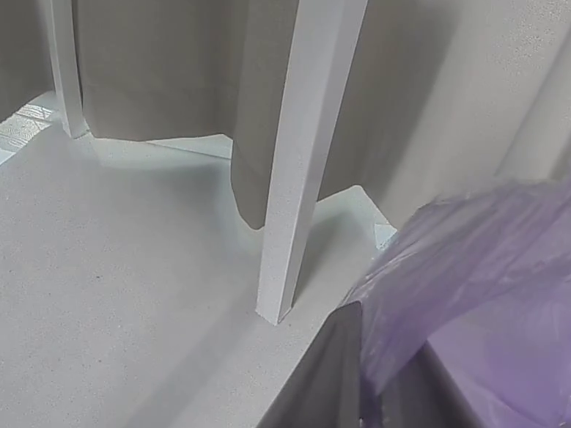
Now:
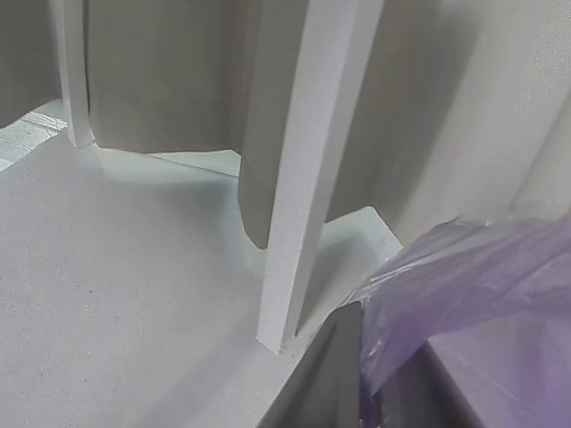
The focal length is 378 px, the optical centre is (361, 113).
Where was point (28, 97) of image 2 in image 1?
[22, 92]
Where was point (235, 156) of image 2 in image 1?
[227, 140]
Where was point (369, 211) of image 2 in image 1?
[357, 190]
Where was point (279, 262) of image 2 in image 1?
[275, 241]
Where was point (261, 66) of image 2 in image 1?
[251, 59]
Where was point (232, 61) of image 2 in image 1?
[221, 49]
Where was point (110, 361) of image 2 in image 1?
[121, 341]
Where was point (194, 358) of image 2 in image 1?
[199, 334]
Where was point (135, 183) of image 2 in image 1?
[131, 170]
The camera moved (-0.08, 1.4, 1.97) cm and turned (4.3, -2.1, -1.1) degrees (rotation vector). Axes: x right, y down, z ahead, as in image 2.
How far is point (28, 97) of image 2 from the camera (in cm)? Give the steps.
Same point in image 1: (22, 92)
Lens distortion: too large to triangulate
Depth ~ 39.3 cm
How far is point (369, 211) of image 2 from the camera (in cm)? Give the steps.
Same point in image 1: (357, 190)
Lens distortion: small
Without the rotation = (357, 190) rotated by (-4.3, 2.1, 1.1) degrees = (369, 220)
Disparity in y = 220 - 211 = 9 px, too small to triangulate
Depth ~ 46.1 cm
